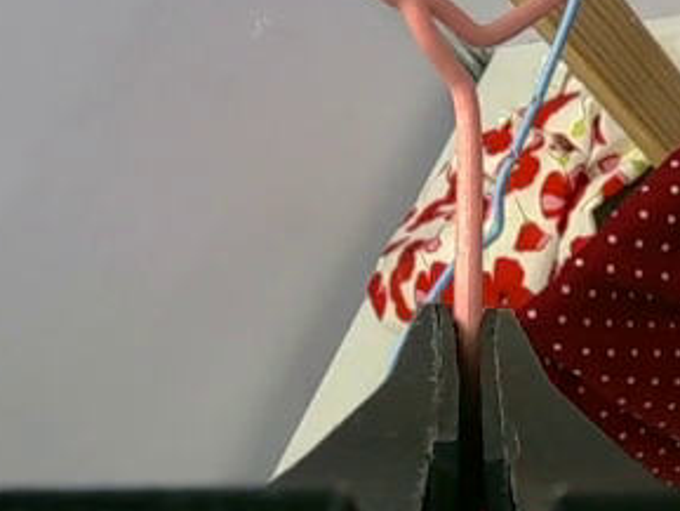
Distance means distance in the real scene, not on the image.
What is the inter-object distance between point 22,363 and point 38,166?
18.7cm

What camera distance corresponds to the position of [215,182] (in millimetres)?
1035

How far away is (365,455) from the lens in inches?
3.47

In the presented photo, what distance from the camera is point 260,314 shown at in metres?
1.076

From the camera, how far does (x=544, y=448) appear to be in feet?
0.285

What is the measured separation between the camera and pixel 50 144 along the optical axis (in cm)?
93.1

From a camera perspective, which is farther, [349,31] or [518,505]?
[349,31]

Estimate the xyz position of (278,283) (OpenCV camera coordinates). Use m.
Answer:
(-0.067, 0.031, 1.090)

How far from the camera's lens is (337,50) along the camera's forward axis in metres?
1.127

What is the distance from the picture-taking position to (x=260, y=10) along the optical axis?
3.487ft

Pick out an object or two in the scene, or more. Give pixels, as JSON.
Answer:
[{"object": "pink hanger", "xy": [469, 161]}]

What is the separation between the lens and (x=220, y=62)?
3.394 feet

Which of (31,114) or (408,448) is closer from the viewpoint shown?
(408,448)

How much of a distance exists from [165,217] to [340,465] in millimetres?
936

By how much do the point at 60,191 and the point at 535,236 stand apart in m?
0.483

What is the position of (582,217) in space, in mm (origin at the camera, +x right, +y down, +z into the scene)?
(180, -28, 669)

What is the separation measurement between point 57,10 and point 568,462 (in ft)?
3.056

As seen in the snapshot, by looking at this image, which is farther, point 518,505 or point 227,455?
point 227,455
